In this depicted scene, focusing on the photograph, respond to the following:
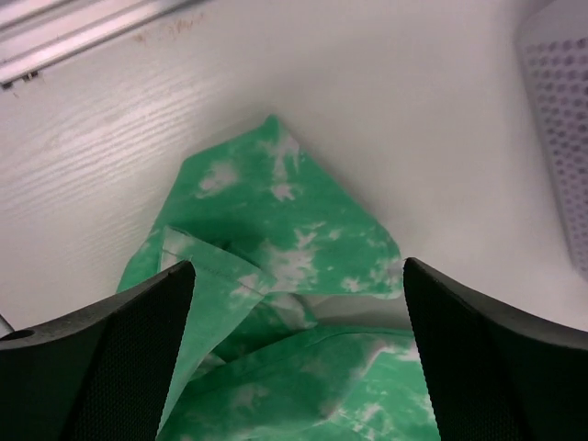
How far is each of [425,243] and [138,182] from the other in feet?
0.85

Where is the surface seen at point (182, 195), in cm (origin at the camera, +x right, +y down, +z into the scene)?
(-8.7, -2.0, 26.7)

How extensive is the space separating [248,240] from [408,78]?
18.8cm

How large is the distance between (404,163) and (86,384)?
292 millimetres

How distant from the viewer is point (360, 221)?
29.1cm

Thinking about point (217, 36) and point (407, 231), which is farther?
point (407, 231)

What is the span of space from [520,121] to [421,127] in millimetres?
105

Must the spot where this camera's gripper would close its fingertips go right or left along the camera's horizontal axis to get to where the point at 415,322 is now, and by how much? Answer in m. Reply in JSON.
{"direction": "right", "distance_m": 0.045}

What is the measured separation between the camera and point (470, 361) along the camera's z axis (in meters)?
0.09

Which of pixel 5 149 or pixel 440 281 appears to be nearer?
pixel 440 281

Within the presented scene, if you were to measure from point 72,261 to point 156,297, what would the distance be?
20.1cm

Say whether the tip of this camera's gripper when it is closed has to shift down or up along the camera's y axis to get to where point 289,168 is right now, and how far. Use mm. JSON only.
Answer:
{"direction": "up", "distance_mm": 60}

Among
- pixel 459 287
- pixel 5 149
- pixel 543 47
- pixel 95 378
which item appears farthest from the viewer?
pixel 543 47

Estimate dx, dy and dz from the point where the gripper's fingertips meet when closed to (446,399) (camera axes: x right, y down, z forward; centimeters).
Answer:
(4.5, 3.4, -4.4)

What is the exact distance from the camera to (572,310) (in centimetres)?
41.9

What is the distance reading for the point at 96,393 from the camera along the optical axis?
7.9 centimetres

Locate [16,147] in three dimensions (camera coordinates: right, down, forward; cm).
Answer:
(-19.2, -5.1, 24.2)

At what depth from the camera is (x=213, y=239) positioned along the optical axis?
265mm

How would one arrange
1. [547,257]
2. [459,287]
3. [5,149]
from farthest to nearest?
[547,257] → [5,149] → [459,287]

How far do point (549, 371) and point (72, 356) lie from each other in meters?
0.09

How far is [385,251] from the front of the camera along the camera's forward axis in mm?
296

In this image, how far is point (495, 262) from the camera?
371 mm

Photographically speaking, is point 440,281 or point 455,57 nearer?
point 440,281

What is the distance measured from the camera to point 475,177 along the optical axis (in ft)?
1.11

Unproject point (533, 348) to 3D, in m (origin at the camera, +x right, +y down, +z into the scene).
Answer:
(0.043, 0.023, 0.066)

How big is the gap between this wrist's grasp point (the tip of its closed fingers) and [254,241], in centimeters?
12.5

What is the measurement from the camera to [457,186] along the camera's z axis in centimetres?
33.7
